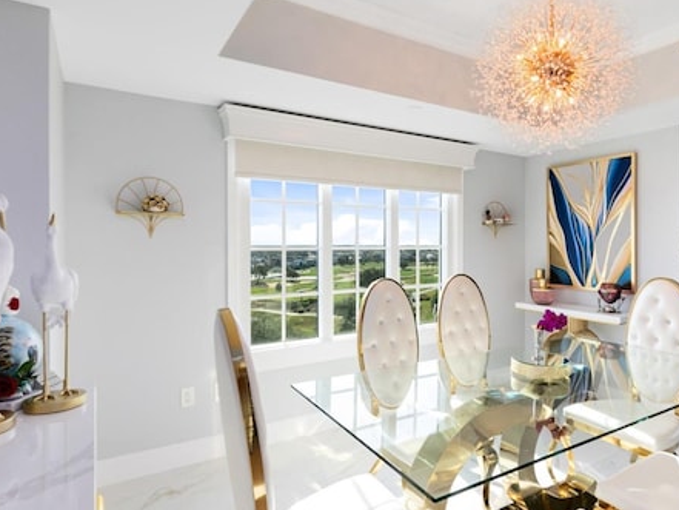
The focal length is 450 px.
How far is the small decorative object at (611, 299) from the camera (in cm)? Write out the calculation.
Endpoints: (610, 282), (610, 313)
Physical span ≈ 24.4 cm
Apparent span = 313 - 282 = 31 px
Distance from the camera = focal length · physical span / apparent span = 450 · 24.4 / 31 = 354.2 cm
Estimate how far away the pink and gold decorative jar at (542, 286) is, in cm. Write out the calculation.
Endpoints: (539, 268), (543, 305)
Physical span ≈ 35.6 cm
Apparent span = √((543 - 539)² + (305 - 268)²) = 37 px
Distance from the camera = focal length · physical span / apparent span = 450 · 35.6 / 37 = 433.0 cm
